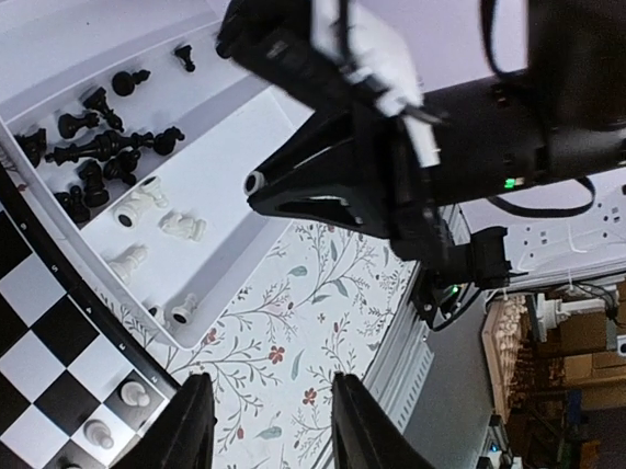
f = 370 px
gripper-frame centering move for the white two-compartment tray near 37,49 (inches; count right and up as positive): -6.9, 3.6
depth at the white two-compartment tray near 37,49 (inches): 8.9
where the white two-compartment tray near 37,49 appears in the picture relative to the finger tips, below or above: above
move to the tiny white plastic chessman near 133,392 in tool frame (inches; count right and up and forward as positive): -3.5, -4.3, 2.7
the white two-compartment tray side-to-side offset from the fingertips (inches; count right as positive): -6.9
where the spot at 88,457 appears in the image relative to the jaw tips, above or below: below
